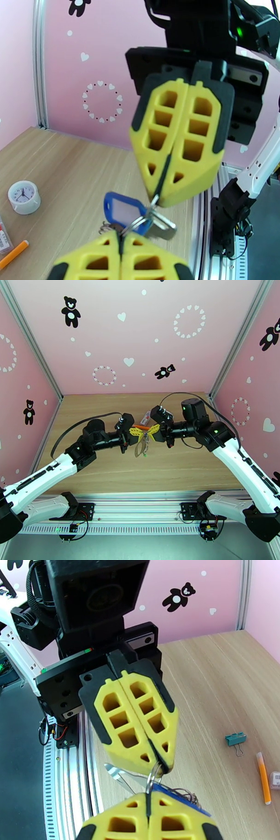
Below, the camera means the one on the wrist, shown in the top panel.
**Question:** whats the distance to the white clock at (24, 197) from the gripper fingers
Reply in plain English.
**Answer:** My estimate: 440 mm.

